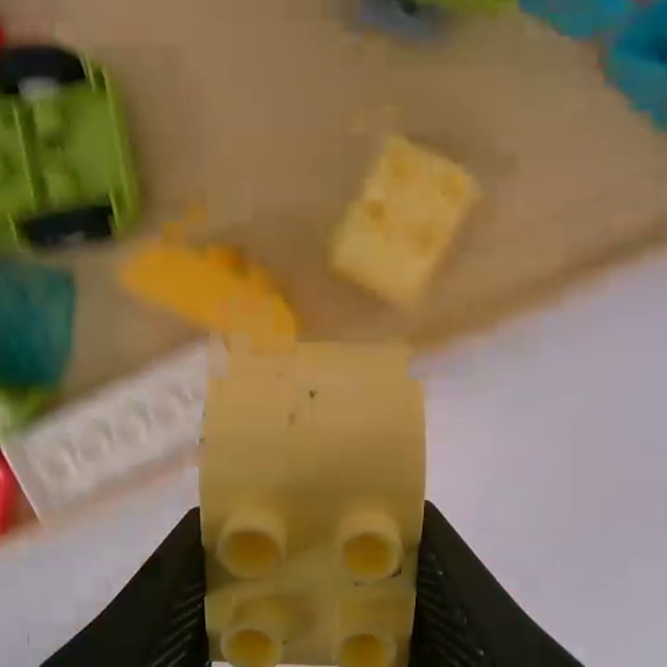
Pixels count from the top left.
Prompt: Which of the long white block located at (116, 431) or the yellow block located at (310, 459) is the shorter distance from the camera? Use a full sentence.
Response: In the depth comparison of the long white block located at (116, 431) and the yellow block located at (310, 459), the closer one is the yellow block.

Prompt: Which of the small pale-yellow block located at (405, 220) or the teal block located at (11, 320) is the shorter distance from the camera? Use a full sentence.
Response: In the depth comparison of the small pale-yellow block located at (405, 220) and the teal block located at (11, 320), the closer one is the small pale-yellow block.

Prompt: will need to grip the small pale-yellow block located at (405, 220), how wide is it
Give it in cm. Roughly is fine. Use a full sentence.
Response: Edge to edge, the small pale-yellow block located at (405, 220) spans 3 centimeters.

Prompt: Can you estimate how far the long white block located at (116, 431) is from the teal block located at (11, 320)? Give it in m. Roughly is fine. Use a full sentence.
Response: The actual distance between the teal block located at (11, 320) and the long white block located at (116, 431) is close to 0.06 meters.

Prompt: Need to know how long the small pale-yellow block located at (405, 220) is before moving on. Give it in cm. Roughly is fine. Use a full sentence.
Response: The object referred to as the small pale-yellow block located at (405, 220) is roughly 5 centimeters long.

